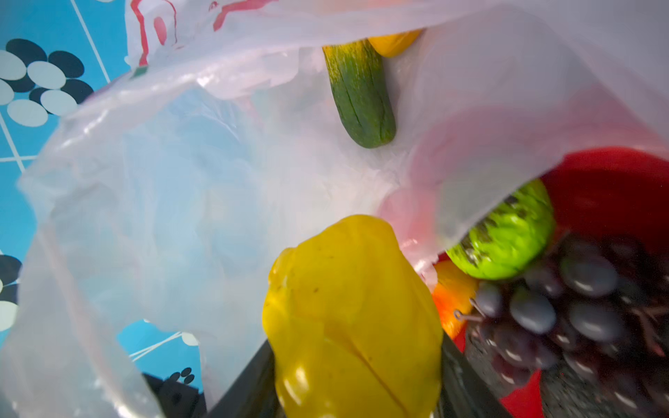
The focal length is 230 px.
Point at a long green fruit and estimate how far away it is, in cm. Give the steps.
Position in the image: (362, 97)
Edge pixels: (334, 100), (386, 89)
Size in pixels = √((386 - 334)² + (100 - 89)²) = 53 px
Actual size ≈ 4.5 cm
Depth = focal length × actual size / size in pixels = 230 × 4.5 / 53 = 19.5 cm
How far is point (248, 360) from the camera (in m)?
0.249
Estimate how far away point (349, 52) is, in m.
0.182
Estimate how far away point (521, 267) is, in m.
0.123
